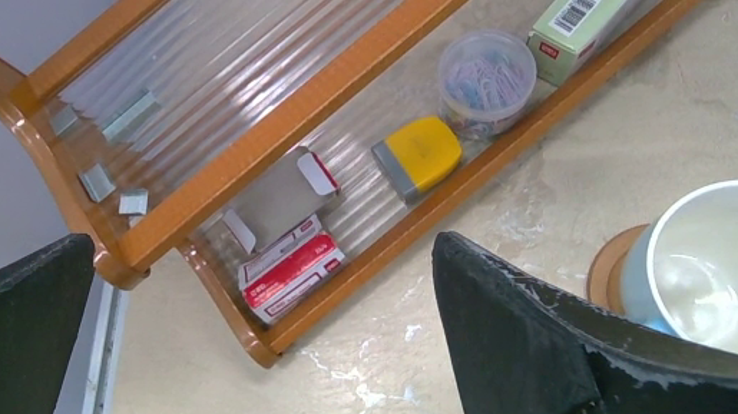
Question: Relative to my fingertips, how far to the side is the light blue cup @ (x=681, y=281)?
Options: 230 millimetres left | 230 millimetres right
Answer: 230 millimetres right

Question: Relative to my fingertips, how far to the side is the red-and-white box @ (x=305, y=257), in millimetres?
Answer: 18 millimetres right

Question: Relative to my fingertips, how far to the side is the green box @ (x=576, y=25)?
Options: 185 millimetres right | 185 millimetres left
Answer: 185 millimetres right

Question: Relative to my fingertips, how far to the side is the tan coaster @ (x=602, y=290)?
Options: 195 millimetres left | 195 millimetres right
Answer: 195 millimetres right

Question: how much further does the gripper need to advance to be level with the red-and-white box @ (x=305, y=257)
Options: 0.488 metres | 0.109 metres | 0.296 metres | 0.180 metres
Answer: 0.109 metres

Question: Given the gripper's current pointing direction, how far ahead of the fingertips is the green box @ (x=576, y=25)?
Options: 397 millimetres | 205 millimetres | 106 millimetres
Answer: 205 millimetres

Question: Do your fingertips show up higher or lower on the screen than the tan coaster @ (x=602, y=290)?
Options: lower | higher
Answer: higher

